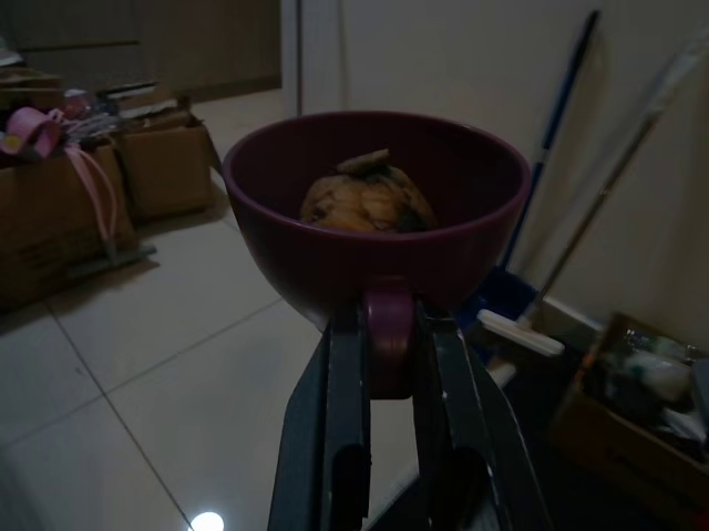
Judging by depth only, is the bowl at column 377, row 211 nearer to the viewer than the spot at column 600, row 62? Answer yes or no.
Yes.
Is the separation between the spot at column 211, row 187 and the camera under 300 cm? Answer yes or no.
Yes.
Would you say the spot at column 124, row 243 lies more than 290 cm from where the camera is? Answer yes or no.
No.
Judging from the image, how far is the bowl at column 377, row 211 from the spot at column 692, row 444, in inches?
36.5
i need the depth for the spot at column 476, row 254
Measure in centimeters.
11.3
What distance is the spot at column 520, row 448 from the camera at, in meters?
0.067
